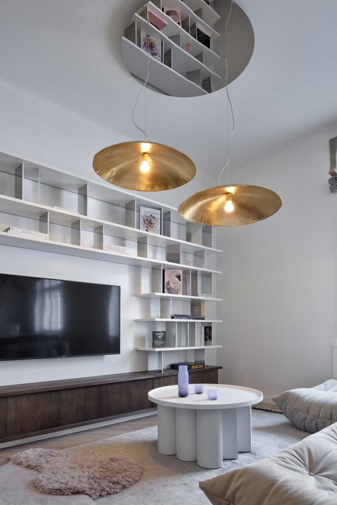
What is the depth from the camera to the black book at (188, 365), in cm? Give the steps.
Edges: (170, 367), (205, 365)
Real size across the line of sight: about 40.2 cm
Size in pixels = sqrt((205 - 170)^2 + (367 - 365)^2) = 35 px
Focal length: about 400 px
Depth = focal length * real size / size in pixels = 400 * 40.2 / 35 = 459.4 cm
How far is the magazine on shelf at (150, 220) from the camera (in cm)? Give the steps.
Edges: (149, 207), (149, 232)
Real size across the line of sight: about 27.3 cm
Size in pixels = 232 - 207 = 25 px
Depth = focal length * real size / size in pixels = 400 * 27.3 / 25 = 436.8 cm
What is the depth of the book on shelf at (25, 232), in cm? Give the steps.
Edges: (5, 229), (48, 236)
Real size across the line of sight: about 35.0 cm
Size in pixels = sqrt((48 - 5)^2 + (236 - 229)^2) = 44 px
Depth = focal length * real size / size in pixels = 400 * 35.0 / 44 = 318.2 cm
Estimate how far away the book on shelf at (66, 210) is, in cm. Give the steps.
Edges: (53, 207), (79, 214)
Real size across the line of sight: about 23.3 cm
Size in pixels = sqrt((79 - 53)^2 + (214 - 207)^2) = 27 px
Depth = focal length * real size / size in pixels = 400 * 23.3 / 27 = 345.2 cm
